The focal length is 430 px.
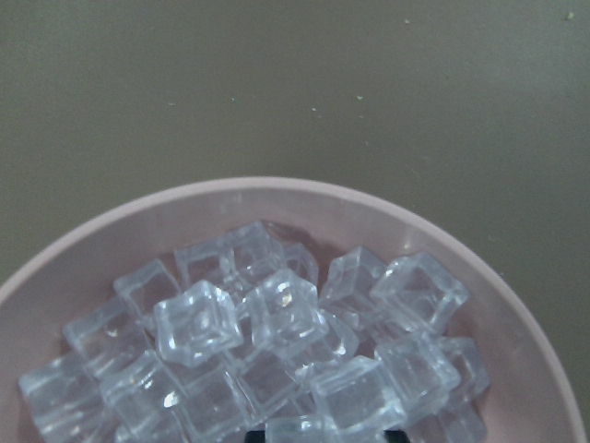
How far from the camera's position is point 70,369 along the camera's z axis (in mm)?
163

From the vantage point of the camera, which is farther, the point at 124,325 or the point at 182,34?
the point at 182,34

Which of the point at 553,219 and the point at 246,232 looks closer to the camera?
the point at 246,232

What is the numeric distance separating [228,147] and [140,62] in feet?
0.21

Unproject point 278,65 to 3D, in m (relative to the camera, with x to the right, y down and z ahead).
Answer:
(-0.009, -0.084, 0.227)

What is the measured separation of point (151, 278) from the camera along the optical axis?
0.18 meters

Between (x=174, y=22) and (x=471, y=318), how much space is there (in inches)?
8.35

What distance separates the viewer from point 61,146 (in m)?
0.22

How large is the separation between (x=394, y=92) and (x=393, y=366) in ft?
0.46

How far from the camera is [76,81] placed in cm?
22.1

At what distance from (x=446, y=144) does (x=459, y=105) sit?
0.073 feet

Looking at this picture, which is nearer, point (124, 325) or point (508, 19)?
point (124, 325)

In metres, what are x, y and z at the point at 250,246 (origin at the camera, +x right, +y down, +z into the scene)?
(-0.019, 0.010, 0.185)

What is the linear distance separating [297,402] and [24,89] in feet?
0.67

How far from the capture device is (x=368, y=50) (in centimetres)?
22.9

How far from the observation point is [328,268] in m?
0.20

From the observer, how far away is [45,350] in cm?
16.5

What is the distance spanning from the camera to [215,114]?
0.22 metres

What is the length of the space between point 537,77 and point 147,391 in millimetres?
246

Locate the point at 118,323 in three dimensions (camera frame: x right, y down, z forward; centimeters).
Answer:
(-7.0, 3.9, 17.0)

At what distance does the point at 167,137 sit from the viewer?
0.728ft
